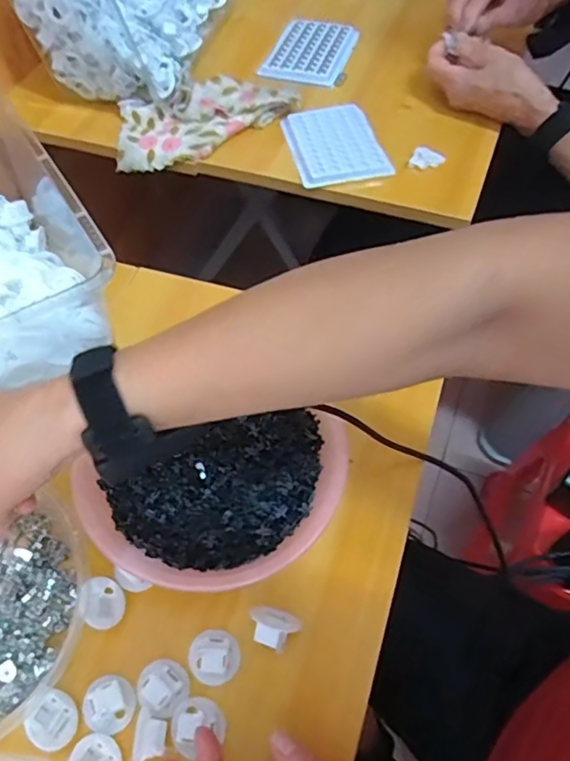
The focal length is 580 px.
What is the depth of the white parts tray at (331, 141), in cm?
64.2
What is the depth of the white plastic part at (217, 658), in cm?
36.3
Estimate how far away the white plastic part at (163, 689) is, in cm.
35.8
